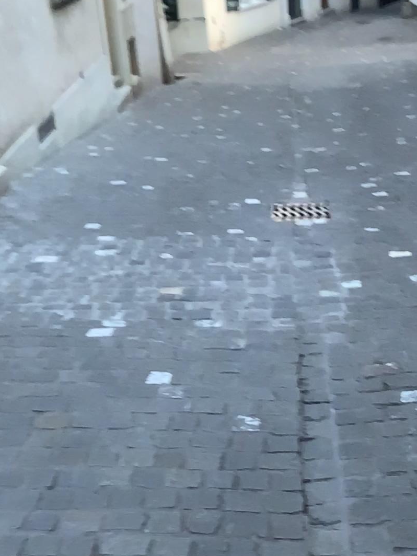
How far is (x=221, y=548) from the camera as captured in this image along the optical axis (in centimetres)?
204

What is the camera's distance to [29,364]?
3.10 meters

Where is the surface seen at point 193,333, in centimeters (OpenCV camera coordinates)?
(-6, 22, 336)

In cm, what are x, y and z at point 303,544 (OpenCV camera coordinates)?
(23, 65, 204)

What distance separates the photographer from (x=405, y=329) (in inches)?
128

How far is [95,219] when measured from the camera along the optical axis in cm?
484

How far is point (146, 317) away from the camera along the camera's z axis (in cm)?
355

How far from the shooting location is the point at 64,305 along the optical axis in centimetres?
373

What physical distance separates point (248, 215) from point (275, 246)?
1.79 ft

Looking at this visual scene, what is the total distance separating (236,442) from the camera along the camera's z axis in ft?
8.32

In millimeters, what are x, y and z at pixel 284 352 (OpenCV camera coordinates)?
(285, 283, 3147)

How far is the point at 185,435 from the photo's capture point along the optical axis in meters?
2.59

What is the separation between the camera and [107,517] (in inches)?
85.5
